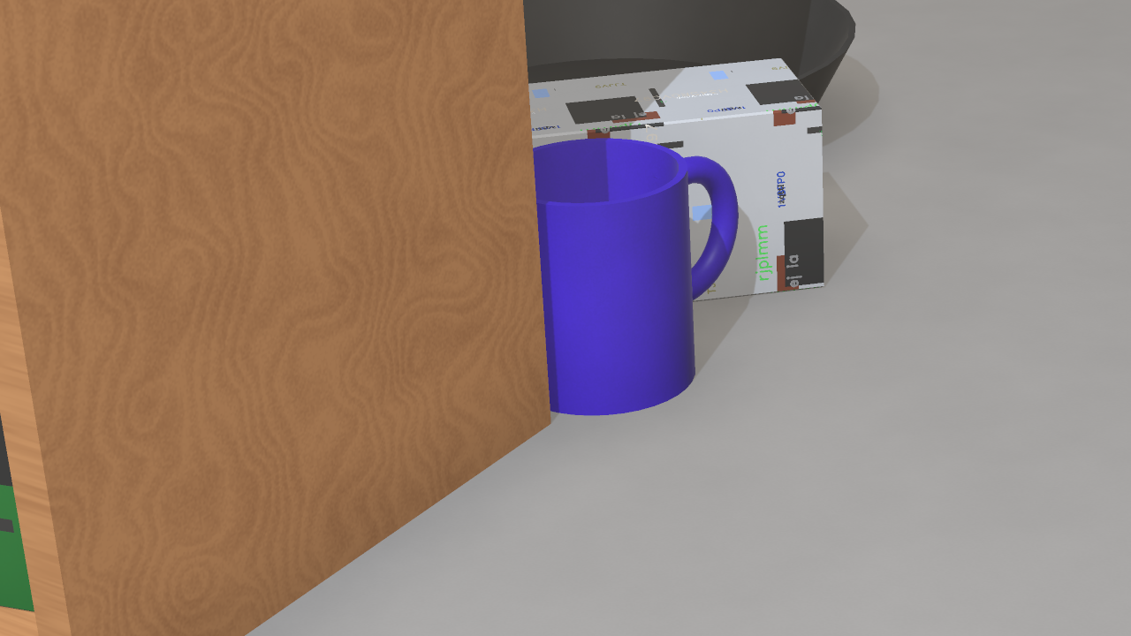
Query: In this picture, how far from the camera is the mug at pixel (x=624, y=269) in centimetres? Number only.
Result: 79.2
Query: Pick the nearer of the surface at (x=827, y=152) and the surface at (x=193, y=70).
Result: surface at (x=193, y=70)
Query: How much distance separates the camera from the surface at (x=148, y=340) in centimetres? Number only.
Result: 63.3
Query: Measure the mug at pixel (x=624, y=269) to the surface at (x=344, y=281), straight line. Give it in centimetres. Number only.
Result: 12.7
Query: From where the camera stands, is the surface at (x=792, y=203) or the surface at (x=938, y=564) closer?
Result: surface at (x=938, y=564)
Query: Between the surface at (x=938, y=564) and the surface at (x=827, y=152), how far is it in centimetres? Number only.
Result: 36.8
Query: Can you tell how far the surface at (x=344, y=281) is from the camera in centimetres? Number only.
Result: 69.9
Query: Can you tell how far the surface at (x=262, y=506) is from the camera in centimetres? Number only.
Result: 68.7
